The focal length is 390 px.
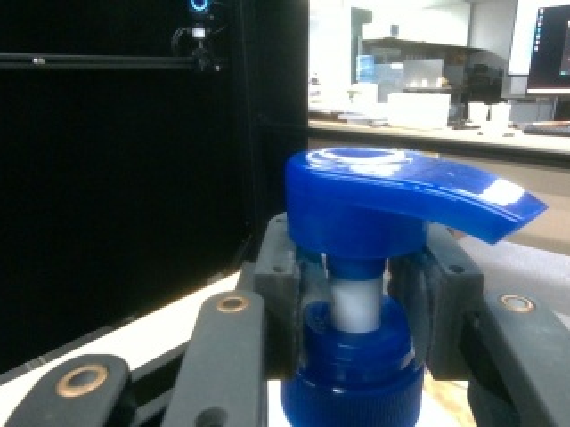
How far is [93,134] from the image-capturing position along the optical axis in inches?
49.19

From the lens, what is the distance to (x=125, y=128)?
4.314ft

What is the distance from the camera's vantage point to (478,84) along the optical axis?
4.647m

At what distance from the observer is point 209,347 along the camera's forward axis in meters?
0.057

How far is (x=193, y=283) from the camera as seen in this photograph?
5.410ft

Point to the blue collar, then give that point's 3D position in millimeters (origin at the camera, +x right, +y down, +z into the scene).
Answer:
(357,356), at (13, 26, 69)

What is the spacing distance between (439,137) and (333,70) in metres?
3.851

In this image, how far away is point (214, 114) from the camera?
153.2 cm

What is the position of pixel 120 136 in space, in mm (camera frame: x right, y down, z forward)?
(-535, -254, 1307)

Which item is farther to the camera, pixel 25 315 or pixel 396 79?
pixel 396 79

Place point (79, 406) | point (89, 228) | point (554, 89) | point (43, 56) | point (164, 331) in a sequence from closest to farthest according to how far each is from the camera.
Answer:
point (79, 406) → point (164, 331) → point (43, 56) → point (89, 228) → point (554, 89)

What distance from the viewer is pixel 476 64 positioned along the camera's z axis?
187.68 inches

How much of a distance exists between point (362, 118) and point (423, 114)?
0.294 m

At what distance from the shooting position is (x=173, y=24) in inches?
53.47

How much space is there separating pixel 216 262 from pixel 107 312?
0.461m

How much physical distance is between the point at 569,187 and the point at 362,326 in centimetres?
156.0

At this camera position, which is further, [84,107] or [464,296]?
[84,107]

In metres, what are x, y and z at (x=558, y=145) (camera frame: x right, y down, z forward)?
(0.793, -0.199, 1.057)
